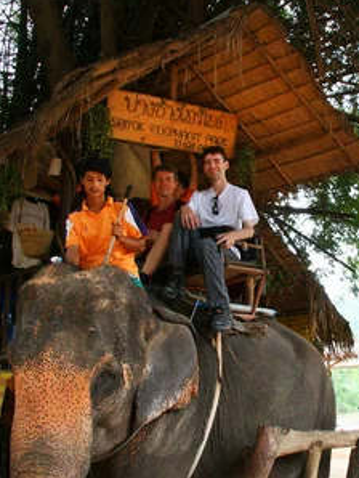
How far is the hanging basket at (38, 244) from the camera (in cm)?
566.8
